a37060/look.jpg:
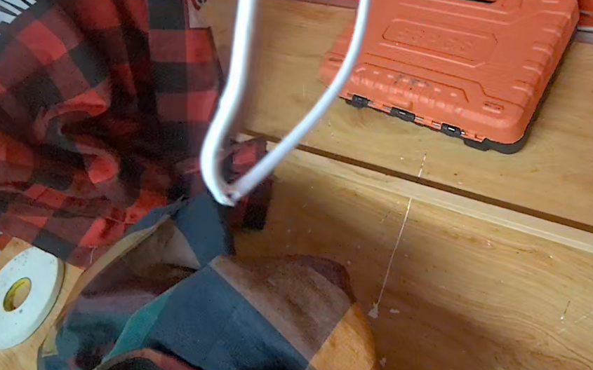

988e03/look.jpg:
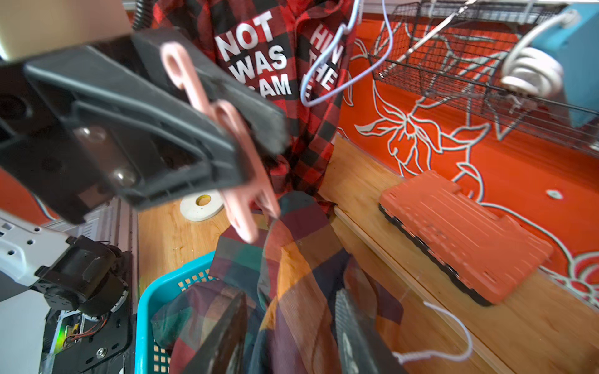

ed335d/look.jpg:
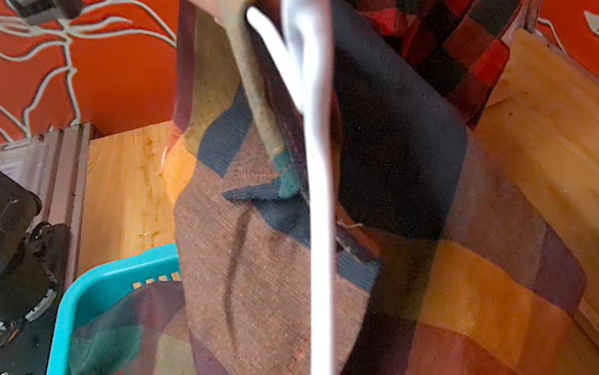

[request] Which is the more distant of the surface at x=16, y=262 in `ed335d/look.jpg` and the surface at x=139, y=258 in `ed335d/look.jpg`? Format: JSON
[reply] {"result": "surface at x=16, y=262 in `ed335d/look.jpg`"}
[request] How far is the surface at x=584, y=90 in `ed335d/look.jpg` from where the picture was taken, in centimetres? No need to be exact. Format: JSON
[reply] {"result_cm": 65}
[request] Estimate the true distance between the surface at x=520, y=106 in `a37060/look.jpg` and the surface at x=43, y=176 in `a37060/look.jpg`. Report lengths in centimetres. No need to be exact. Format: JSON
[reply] {"result_cm": 48}
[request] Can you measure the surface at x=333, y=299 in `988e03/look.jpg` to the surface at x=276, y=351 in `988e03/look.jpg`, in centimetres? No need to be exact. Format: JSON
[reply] {"result_cm": 7}
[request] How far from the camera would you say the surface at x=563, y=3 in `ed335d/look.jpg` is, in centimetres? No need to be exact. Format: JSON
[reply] {"result_cm": 73}
